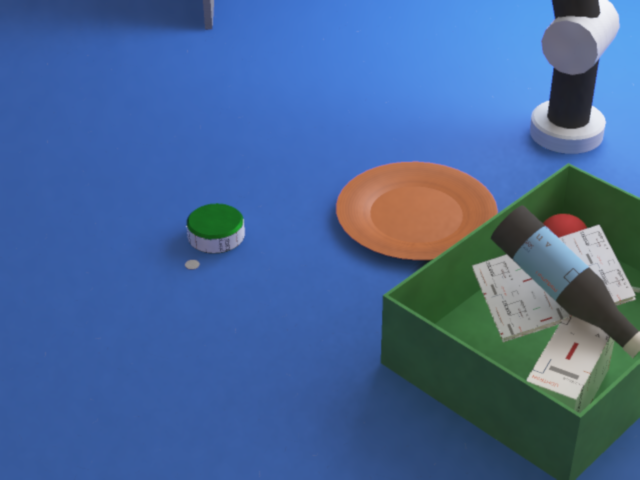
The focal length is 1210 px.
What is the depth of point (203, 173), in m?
1.943
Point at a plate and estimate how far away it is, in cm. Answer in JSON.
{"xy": [413, 208], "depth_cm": 186.0}
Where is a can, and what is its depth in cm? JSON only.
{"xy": [215, 228], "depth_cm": 177.5}
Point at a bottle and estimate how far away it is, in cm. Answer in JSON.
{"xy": [563, 276], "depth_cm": 149.9}
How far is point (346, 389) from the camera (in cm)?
156.8
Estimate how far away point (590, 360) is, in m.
1.482
